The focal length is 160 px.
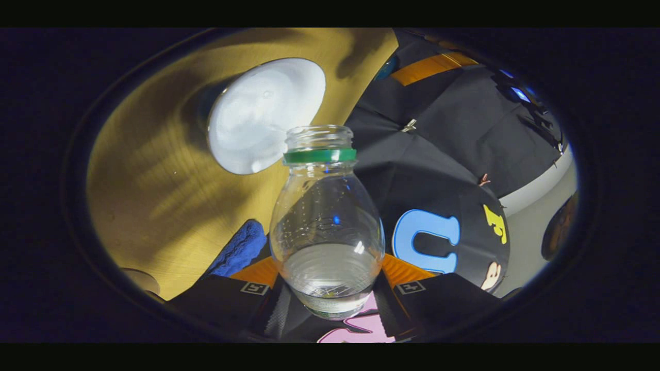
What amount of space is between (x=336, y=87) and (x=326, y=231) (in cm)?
32.6

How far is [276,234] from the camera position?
84 millimetres

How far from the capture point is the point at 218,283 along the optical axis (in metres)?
0.06

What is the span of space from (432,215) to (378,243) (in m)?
0.45

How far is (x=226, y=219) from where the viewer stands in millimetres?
151

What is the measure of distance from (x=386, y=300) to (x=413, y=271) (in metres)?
0.03

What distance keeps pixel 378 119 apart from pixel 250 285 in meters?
0.69

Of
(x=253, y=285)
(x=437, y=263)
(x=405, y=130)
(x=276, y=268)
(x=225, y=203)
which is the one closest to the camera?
(x=253, y=285)

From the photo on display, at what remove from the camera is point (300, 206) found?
7.9cm

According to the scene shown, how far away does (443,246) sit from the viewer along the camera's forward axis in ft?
1.28

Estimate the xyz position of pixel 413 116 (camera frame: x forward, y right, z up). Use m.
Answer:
(0.509, 0.365, 0.403)

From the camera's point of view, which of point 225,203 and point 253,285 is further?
point 225,203

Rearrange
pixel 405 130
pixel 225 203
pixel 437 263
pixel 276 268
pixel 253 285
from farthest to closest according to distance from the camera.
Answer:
1. pixel 405 130
2. pixel 437 263
3. pixel 225 203
4. pixel 276 268
5. pixel 253 285

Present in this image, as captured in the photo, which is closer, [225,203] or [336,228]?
[336,228]

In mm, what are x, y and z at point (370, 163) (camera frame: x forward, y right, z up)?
(518, 140, 137)

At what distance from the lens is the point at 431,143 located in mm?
470

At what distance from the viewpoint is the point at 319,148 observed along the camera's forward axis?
75 mm

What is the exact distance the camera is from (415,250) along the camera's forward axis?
1.345 feet

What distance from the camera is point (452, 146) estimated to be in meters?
0.44

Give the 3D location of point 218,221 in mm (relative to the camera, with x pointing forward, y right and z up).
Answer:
(138, -125, -30)

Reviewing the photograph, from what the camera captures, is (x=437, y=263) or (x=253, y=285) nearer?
(x=253, y=285)

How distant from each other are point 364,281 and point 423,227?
43.2cm

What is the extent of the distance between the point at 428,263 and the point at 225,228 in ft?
1.74
